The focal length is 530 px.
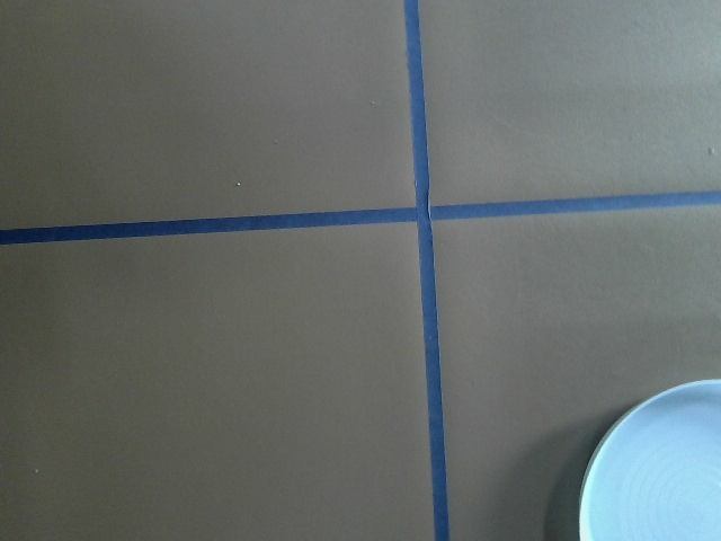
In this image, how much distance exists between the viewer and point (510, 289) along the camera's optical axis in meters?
0.378

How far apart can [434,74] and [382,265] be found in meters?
0.142

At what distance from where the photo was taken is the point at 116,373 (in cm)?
37.2

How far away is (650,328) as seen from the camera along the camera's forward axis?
1.245 feet

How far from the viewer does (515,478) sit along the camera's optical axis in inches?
14.74

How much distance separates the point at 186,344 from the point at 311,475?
0.417 feet

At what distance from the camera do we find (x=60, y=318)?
1.223 feet

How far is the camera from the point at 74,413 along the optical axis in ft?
1.217

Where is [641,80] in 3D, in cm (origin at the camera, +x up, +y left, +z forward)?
(14.5, -20.4, 38.4)

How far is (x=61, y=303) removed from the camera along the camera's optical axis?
373mm

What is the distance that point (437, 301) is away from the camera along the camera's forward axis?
1.238 feet

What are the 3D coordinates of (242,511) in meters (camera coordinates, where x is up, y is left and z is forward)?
(-0.161, 0.082, 0.370)

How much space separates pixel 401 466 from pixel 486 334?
110 millimetres

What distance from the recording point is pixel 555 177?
0.381 metres

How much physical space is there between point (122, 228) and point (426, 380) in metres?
0.240

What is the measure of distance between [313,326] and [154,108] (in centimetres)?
19.2

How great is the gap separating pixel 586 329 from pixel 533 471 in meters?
0.107

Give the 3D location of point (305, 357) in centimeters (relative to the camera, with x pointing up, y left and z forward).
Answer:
(-5.5, 3.8, 37.5)
